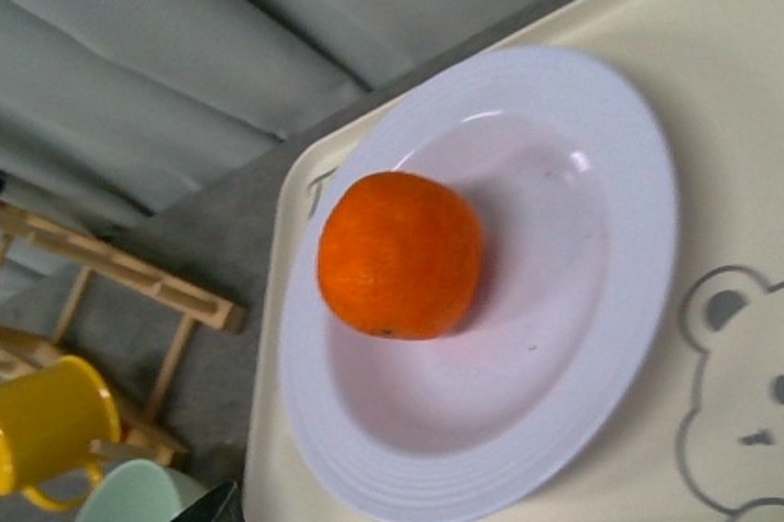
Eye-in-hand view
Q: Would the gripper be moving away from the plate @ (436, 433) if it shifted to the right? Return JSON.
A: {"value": true}
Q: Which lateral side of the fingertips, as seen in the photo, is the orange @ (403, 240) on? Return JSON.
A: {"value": "left"}
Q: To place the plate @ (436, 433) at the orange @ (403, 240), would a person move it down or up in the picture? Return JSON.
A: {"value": "up"}
